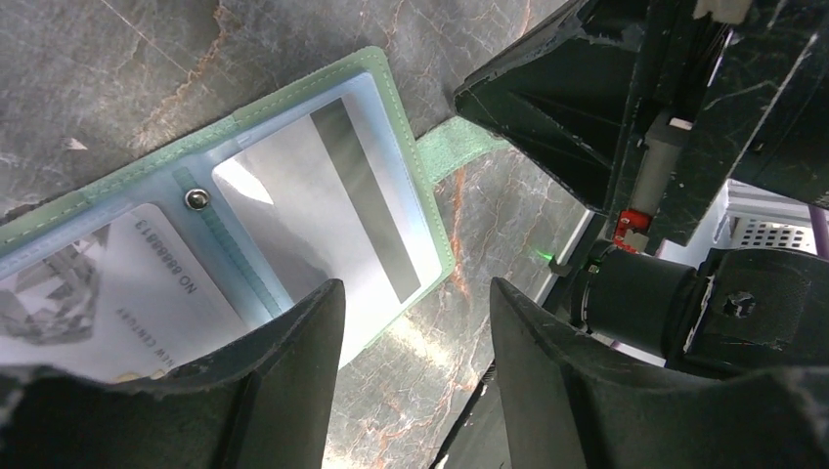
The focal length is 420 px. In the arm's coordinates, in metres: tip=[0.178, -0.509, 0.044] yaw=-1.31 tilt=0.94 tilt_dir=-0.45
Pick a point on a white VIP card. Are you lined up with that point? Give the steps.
White VIP card: pixel (116, 312)
Going straight down, the gripper lands at: (373, 272)
Gap right in the image: about -0.084 m
Gap up in the image: about 0.005 m, after correcting for the viewing angle (in raw pixels, the point is below the landing spot)
Image right, in the arm's axes = (cos(yaw), sin(yaw)) = (cos(-1.31), sin(-1.31)) = (0.258, -0.966)
Image up, in the arm's axes = (-sin(yaw), cos(yaw)) = (0.966, 0.258)
Move = gap right * image right + gap up * image up = -0.084 * (0.258, -0.966) + 0.005 * (0.966, 0.258) = (-0.017, 0.082) m
Target = tip + move = (0.178, -0.509) + (-0.017, 0.082) = (0.161, -0.427) m
Length of the move = sqrt((-0.017)^2 + 0.082^2) = 0.084 m
Lined up (within 0.02 m)? 0.084 >= 0.02, so no
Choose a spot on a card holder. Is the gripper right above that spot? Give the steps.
Card holder: pixel (278, 204)
Going straight down, the gripper lands at: (373, 272)
Gap right in the image: about -0.037 m
Gap up in the image: about 0.031 m
Image right, in the arm's axes = (cos(yaw), sin(yaw)) = (cos(-1.31), sin(-1.31)) = (0.258, -0.966)
Image up, in the arm's axes = (-sin(yaw), cos(yaw)) = (0.966, 0.258)
Move = gap right * image right + gap up * image up = -0.037 * (0.258, -0.966) + 0.031 * (0.966, 0.258) = (0.020, 0.044) m
Target = tip + move = (0.178, -0.509) + (0.020, 0.044) = (0.198, -0.465) m
Length of the move = sqrt(0.020^2 + 0.044^2) = 0.048 m
Lined up (within 0.02 m)? 0.048 >= 0.02, so no
